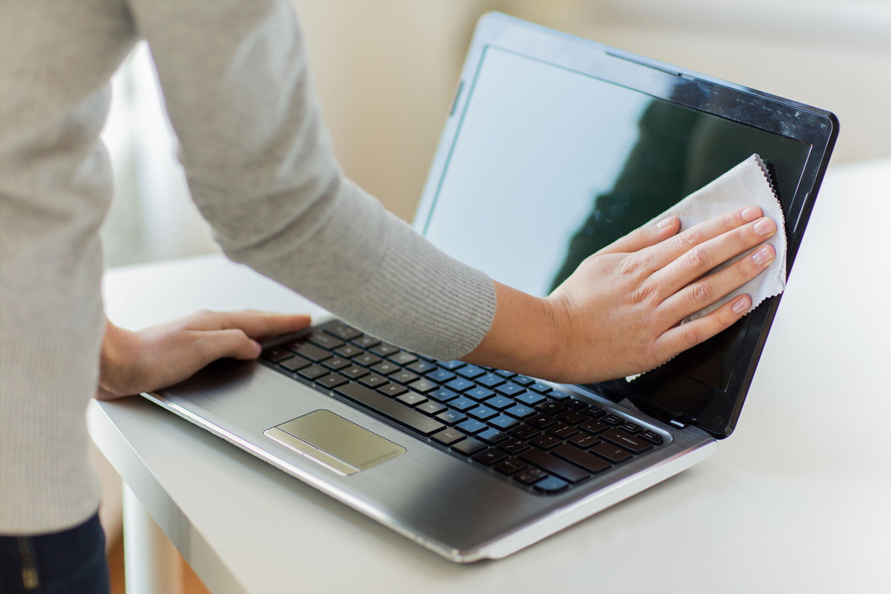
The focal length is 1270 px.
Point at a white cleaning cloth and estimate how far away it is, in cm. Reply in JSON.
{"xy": [730, 199], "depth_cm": 90.9}
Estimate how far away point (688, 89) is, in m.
0.959
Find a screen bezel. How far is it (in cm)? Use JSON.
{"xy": [682, 94], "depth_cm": 96.2}
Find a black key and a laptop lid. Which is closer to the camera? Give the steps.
Black key: at (390, 408), depth ≈ 89.5 cm
Laptop lid: at (607, 177), depth ≈ 100.5 cm
Comparison: 89.5 < 100.5
Answer: black key
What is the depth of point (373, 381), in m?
0.936
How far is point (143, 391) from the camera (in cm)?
91.7
